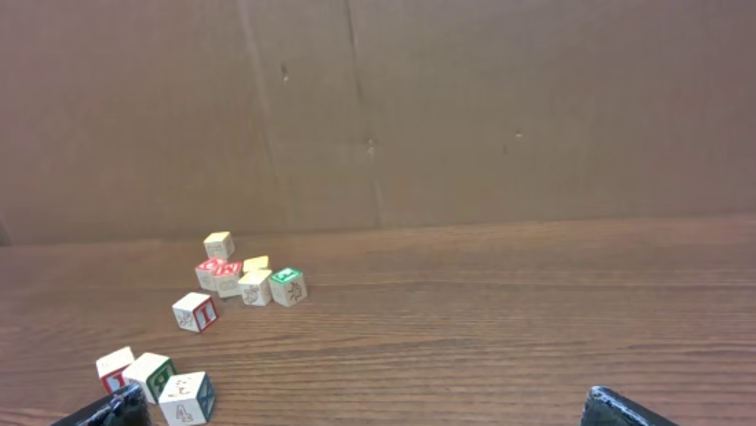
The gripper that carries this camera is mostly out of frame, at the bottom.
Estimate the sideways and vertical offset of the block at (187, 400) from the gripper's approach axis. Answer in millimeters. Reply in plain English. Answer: The in-plane displacement from the gripper axis to the block at (187, 400) amounts to 136mm left and 179mm down.
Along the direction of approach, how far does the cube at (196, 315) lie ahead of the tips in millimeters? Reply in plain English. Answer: Only counting the approach direction, the cube at (196, 315) is forward of the fingertip plane by 325mm.
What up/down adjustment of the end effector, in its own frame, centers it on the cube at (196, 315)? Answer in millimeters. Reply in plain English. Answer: The gripper's vertical error to the cube at (196, 315), expressed in its own frame, is 190mm down.
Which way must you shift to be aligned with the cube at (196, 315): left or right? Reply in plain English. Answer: For alignment with the cube at (196, 315), the direction of travel is left.
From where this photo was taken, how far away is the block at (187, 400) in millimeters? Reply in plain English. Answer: The range from the camera to the block at (187, 400) is 343mm.
